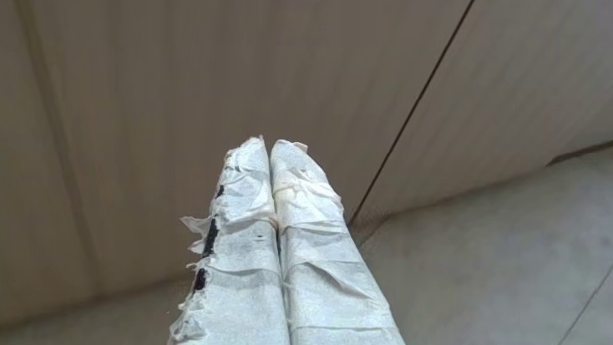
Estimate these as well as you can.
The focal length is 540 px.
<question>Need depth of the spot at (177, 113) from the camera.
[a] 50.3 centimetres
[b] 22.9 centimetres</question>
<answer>a</answer>
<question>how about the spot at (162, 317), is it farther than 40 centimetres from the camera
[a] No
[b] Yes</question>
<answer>b</answer>
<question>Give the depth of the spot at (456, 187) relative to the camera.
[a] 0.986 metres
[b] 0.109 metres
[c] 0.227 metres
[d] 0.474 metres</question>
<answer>a</answer>
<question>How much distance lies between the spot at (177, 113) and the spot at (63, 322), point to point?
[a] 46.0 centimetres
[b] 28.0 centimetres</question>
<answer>a</answer>
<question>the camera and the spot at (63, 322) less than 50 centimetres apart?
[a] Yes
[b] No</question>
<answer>b</answer>
